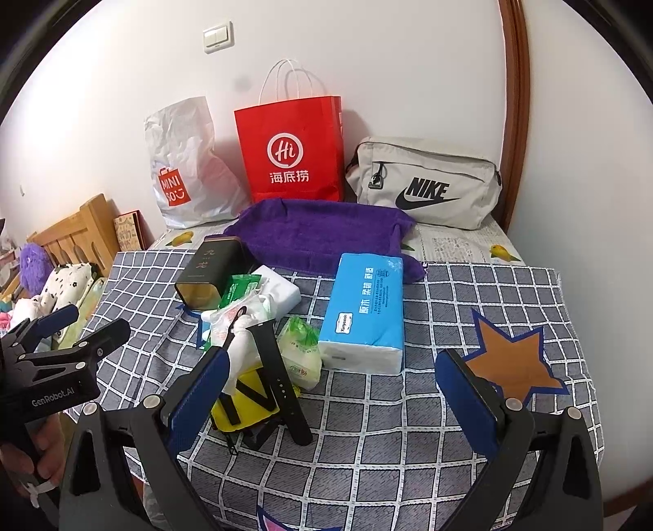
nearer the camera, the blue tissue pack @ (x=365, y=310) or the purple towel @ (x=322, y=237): blue tissue pack
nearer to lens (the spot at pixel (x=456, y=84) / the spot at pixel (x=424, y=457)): spot at pixel (x=424, y=457)
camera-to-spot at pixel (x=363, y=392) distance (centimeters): 25.3
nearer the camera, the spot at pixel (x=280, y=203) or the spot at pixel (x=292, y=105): spot at pixel (x=292, y=105)
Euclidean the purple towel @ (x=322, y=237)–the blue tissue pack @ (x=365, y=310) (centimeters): 26.0
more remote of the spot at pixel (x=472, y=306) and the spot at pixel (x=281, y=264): spot at pixel (x=281, y=264)
